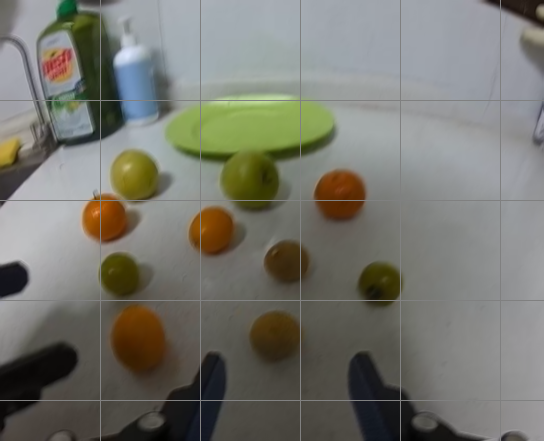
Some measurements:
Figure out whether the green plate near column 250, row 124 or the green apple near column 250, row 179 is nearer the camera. the green apple
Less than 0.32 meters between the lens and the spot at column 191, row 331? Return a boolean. true
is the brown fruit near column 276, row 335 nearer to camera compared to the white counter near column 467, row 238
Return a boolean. true
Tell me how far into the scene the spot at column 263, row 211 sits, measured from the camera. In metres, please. 0.280 meters
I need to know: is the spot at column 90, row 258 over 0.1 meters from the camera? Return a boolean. true
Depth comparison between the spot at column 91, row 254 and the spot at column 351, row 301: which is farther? the spot at column 91, row 254
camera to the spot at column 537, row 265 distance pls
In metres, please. 0.221 meters
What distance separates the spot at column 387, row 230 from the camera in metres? 0.257 meters
